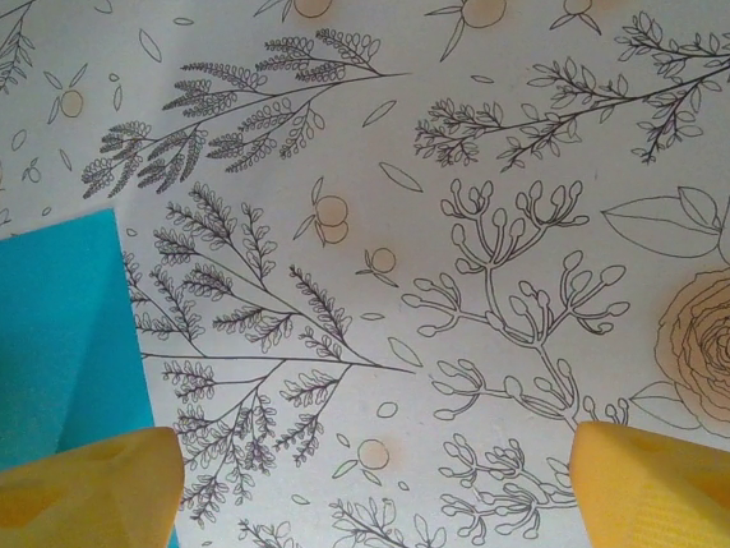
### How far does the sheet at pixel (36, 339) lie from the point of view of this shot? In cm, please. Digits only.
17.5

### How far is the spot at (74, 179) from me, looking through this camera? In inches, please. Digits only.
6.5

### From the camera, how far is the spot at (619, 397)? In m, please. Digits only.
0.123

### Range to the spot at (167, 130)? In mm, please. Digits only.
154

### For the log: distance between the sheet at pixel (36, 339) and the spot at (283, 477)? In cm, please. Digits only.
10.1

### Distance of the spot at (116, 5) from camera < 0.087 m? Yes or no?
no

